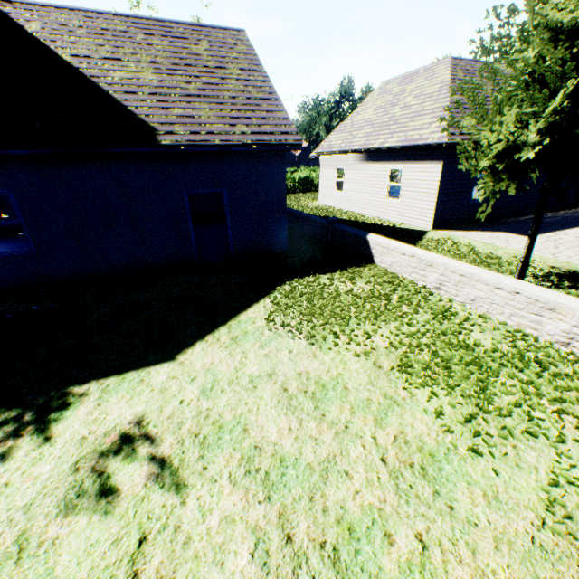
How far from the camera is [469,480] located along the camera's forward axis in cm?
289

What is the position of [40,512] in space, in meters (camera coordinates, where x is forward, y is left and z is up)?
(2.74, 2.36, -2.11)

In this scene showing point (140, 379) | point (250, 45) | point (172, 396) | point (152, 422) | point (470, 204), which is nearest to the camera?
point (152, 422)

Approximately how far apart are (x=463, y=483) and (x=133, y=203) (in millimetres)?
9016

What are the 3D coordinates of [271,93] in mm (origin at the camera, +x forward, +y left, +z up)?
(9898, 603, 6697)

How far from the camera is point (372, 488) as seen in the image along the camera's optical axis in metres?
2.85

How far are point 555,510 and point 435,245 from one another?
8771 millimetres

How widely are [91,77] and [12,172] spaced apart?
3.64m

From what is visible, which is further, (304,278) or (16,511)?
(304,278)

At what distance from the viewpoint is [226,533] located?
2.54m

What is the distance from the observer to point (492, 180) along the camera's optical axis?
21.0 ft

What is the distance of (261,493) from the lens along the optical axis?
2834mm

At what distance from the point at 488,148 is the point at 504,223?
31.1 ft

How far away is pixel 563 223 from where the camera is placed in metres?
13.2

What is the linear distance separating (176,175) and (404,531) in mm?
8811

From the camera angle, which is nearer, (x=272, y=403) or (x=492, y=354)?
(x=272, y=403)

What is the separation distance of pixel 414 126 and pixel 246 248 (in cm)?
1019

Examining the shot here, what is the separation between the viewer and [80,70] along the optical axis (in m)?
8.23

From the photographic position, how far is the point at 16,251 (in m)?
7.41

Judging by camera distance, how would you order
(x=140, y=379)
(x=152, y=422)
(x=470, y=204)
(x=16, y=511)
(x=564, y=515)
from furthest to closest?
(x=470, y=204), (x=140, y=379), (x=152, y=422), (x=16, y=511), (x=564, y=515)

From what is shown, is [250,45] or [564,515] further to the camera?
[250,45]

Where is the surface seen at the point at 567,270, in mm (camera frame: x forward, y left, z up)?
(7902, -7594, 531)

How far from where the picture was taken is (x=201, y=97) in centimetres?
889
